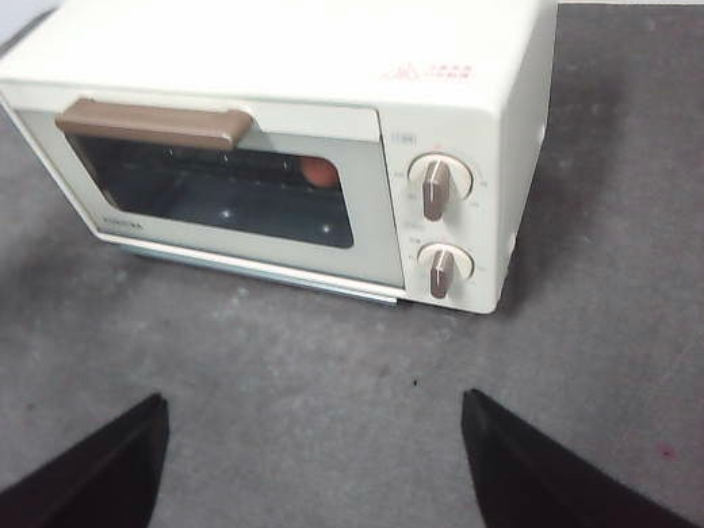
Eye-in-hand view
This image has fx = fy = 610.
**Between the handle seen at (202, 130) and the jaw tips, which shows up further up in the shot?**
The handle seen at (202, 130).

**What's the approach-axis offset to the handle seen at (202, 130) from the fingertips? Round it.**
26 cm.

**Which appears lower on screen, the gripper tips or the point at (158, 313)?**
The gripper tips.

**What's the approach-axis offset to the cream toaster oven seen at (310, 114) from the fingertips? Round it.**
25 cm.

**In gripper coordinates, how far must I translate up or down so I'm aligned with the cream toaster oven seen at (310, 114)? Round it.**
Up 3 cm.

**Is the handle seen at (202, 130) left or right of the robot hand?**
Left.

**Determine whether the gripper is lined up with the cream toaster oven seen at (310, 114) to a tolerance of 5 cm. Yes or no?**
Yes.

